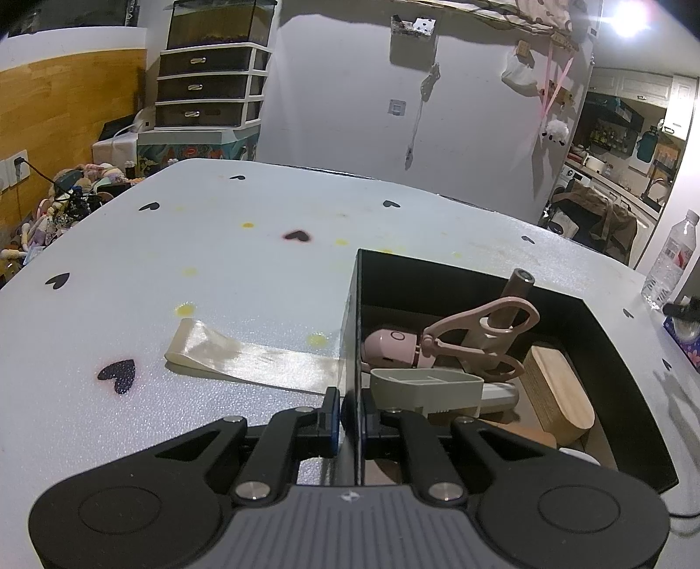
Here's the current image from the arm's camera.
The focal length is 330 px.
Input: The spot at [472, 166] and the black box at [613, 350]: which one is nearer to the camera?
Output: the black box at [613, 350]
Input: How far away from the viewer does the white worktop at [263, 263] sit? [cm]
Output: roughly 30.1 centimeters
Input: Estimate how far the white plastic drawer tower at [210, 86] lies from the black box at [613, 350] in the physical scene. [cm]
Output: roughly 110.5 centimeters
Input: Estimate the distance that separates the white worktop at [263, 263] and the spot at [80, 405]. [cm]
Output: roughly 20.7 centimeters
